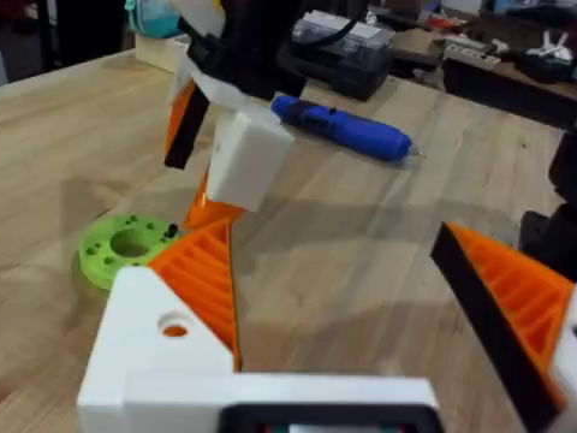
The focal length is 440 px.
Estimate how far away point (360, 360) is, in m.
0.343
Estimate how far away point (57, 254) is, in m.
0.387
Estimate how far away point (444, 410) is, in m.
0.318
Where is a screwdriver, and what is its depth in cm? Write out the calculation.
Location: (374, 138)
Endpoints: (271, 104), (412, 151)
Size in the image = √((412 - 271)² + (151 - 104)²) = 149 px
Physical size ≈ 21.0 cm
Distance = focal length × physical size / size in the image = 440 × 21.0 / 149 = 62.0 cm
